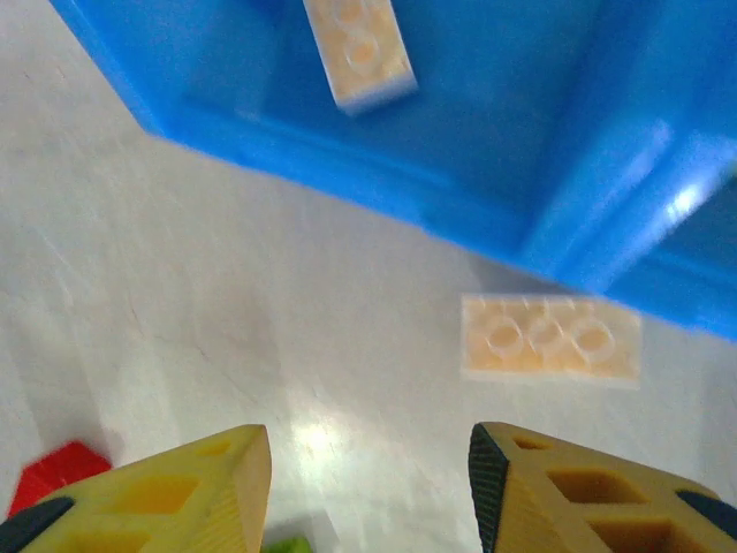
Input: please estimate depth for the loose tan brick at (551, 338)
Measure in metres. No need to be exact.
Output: 0.17 metres or so.
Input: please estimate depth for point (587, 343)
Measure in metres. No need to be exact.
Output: 0.17 metres or so.
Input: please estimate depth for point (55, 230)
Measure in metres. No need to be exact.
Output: 0.25 metres or so.
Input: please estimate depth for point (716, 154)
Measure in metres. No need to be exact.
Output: 0.08 metres or so.
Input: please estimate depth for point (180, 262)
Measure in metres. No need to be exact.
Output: 0.24 metres or so.
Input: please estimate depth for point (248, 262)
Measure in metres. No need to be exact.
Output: 0.22 metres or so.
